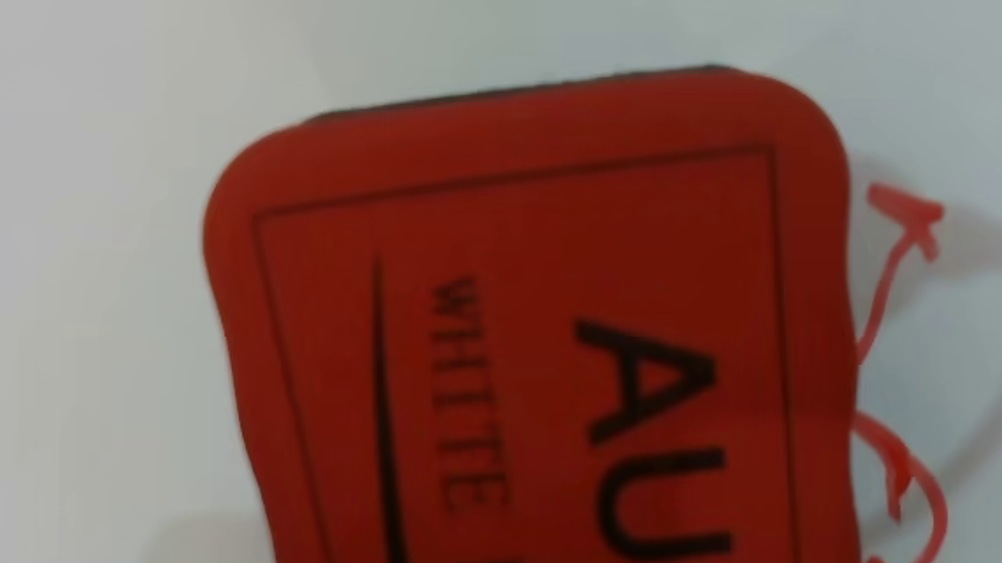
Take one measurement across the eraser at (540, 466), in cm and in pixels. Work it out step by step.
Actual size: about 5.5 cm
Opposite edges: (256, 479), (848, 452)
Apparent size = sqrt((848 - 256)^2 + (479 - 452)^2) = 593 px
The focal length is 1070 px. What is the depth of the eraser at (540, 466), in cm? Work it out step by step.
Depth = focal length * actual size / apparent size = 1070 * 5.5 / 593 = 9.9 cm
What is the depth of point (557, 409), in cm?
9.7
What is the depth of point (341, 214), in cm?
9.3
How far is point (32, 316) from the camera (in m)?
0.181
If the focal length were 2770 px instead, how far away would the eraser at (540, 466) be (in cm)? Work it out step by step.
Depth = focal length * actual size / apparent size = 2770 * 5.5 / 593 = 25.7 cm
